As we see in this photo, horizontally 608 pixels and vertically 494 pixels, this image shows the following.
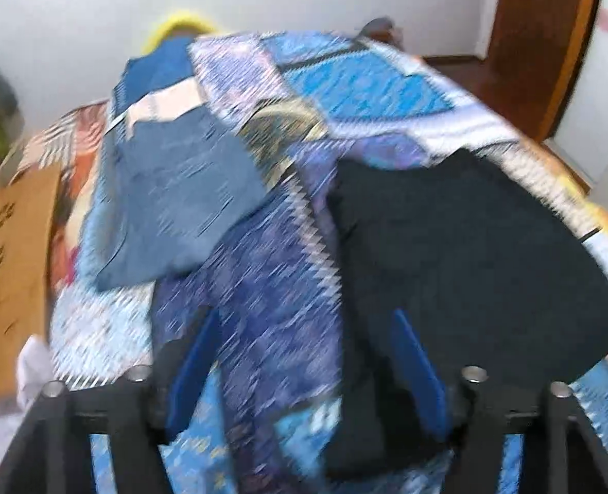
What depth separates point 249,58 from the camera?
23.34 inches

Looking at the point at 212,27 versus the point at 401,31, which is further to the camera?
the point at 401,31

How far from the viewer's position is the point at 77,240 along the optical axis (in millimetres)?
359

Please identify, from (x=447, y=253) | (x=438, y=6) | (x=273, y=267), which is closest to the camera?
(x=447, y=253)

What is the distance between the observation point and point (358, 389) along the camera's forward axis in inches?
6.70

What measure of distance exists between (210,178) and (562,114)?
1561mm

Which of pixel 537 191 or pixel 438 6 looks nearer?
pixel 537 191

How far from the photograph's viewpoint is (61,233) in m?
0.47

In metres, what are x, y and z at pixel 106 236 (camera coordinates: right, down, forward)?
(-0.270, -0.011, 0.373)

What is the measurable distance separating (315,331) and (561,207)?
0.42 m

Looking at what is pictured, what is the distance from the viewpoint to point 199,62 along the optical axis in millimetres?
563

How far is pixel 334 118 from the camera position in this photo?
438 millimetres

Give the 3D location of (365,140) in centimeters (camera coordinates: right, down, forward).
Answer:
(8.1, -13.9, 39.3)

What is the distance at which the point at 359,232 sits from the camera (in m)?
0.24

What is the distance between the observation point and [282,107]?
0.44m

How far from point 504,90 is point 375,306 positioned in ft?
7.36

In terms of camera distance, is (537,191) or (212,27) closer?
(537,191)

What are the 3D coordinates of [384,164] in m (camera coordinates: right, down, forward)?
(0.095, -0.096, 0.354)

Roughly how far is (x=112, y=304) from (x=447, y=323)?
0.32 meters

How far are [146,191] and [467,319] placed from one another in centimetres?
42.7

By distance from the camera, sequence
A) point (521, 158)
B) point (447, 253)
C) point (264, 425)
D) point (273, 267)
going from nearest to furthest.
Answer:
point (264, 425)
point (447, 253)
point (273, 267)
point (521, 158)

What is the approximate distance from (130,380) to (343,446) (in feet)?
0.43

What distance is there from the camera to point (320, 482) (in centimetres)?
14.4
